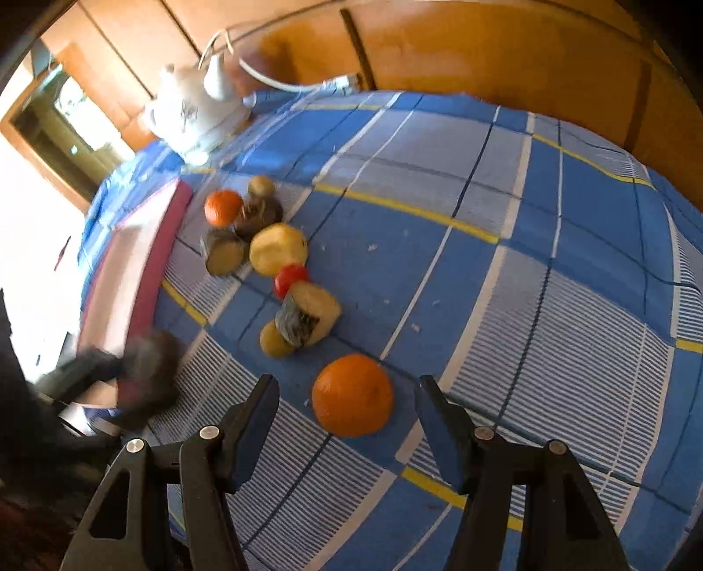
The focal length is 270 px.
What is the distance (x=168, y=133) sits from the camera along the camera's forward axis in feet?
0.974

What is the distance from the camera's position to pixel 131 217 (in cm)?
31.9

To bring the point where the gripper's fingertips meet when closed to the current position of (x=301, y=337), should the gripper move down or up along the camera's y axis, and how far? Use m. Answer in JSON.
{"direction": "up", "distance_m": 0.020}

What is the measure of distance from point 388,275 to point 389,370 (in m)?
0.061

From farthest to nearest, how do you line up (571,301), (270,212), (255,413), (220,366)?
(270,212) → (220,366) → (571,301) → (255,413)

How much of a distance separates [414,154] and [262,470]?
0.907ft

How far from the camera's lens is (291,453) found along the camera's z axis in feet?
0.467

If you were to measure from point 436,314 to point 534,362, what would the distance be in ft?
0.218

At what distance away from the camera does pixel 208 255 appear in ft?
0.618

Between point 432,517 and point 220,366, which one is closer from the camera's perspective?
point 432,517

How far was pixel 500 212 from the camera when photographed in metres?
0.165

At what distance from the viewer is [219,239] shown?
7.54 inches

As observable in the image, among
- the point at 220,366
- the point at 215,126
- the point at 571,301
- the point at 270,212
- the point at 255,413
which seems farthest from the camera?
the point at 215,126

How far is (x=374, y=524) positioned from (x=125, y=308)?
0.343m

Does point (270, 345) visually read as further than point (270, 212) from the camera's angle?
No

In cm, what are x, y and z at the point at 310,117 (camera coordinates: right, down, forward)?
(-4.8, -25.8, 29.9)

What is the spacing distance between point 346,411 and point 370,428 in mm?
15

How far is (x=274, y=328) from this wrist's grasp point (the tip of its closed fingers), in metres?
0.056

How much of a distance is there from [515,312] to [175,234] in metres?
0.346

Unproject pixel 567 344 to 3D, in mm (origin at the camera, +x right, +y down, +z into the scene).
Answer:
(132, 22, 120)

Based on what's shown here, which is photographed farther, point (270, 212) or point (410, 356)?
point (270, 212)

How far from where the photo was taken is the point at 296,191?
23.4 cm

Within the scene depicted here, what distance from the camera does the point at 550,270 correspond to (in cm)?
13.9

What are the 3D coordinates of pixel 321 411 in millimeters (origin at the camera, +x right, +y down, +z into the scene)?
(-12, 50, 122)

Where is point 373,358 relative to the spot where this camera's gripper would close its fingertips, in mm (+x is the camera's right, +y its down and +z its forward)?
(15, -7, 25)

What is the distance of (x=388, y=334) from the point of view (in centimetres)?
15.8

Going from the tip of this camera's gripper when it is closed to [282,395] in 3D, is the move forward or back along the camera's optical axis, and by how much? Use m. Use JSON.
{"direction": "forward", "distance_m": 0.030}
